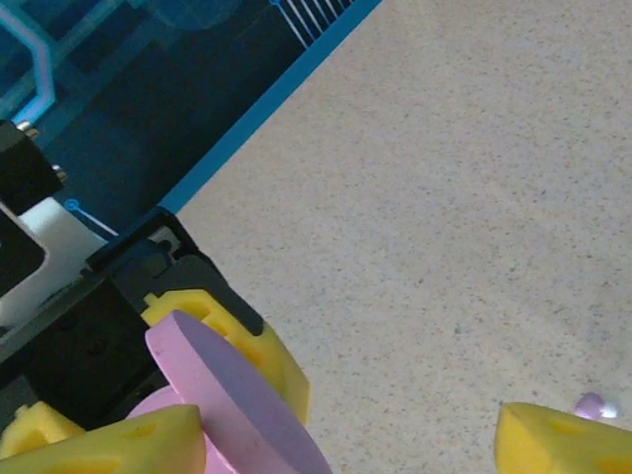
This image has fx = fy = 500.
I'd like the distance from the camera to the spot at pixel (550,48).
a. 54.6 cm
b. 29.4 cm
a

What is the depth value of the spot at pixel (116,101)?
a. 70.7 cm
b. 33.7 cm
a

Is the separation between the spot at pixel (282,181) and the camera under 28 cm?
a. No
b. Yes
a

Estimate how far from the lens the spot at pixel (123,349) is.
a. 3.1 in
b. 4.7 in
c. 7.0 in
c

